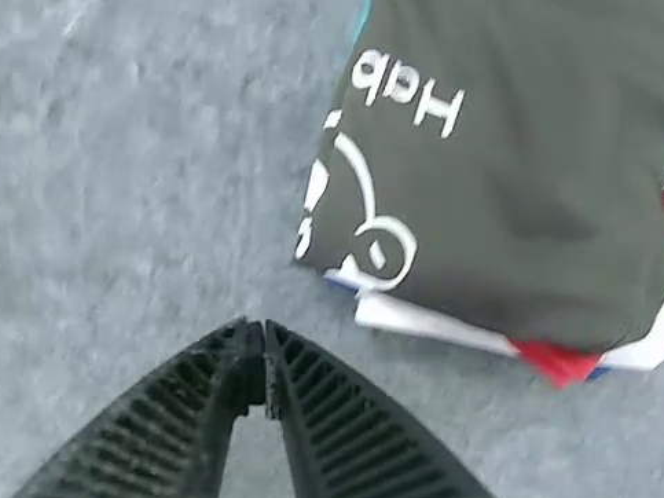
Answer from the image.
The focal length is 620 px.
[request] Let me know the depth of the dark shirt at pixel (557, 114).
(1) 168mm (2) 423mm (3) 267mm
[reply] 3
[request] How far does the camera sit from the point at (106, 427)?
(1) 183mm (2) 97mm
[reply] 2
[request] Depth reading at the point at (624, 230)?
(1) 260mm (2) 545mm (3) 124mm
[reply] 1
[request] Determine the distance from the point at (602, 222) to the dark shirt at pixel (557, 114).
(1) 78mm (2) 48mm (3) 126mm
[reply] 2
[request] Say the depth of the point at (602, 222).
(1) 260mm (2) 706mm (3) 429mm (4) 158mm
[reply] 1
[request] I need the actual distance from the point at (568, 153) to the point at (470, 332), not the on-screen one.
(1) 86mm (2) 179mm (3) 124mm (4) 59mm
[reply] 1
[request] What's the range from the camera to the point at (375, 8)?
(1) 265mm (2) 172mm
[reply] 1
